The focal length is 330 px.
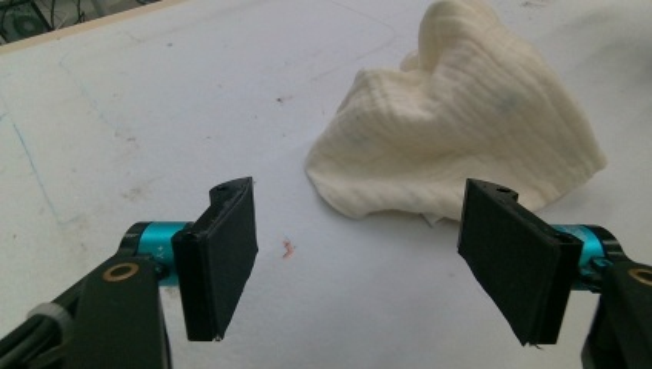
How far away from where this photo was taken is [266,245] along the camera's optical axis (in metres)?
0.185

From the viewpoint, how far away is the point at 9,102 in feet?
0.903

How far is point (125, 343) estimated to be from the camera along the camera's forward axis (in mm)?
49

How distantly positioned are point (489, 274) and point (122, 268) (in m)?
0.087

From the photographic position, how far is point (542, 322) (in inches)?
2.79

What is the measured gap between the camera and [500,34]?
0.178 m

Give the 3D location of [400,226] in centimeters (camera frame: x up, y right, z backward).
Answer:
(-2.4, 4.3, -19.3)

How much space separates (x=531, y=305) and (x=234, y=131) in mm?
219

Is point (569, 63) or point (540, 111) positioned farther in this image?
point (569, 63)

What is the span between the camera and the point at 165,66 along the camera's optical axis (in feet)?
1.018

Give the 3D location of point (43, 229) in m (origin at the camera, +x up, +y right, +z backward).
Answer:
(-0.026, -0.164, -0.193)

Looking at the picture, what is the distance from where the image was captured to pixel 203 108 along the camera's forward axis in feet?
0.876

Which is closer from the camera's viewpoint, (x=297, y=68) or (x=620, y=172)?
(x=620, y=172)

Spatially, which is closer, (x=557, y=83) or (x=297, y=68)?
(x=557, y=83)

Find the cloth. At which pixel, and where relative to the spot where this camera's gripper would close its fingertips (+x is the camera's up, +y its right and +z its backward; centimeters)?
[452,131], offset (3.6, 5.9, -6.6)

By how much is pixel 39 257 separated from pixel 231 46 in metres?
0.243

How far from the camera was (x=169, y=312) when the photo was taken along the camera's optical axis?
161mm

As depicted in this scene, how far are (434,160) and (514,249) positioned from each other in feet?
0.389
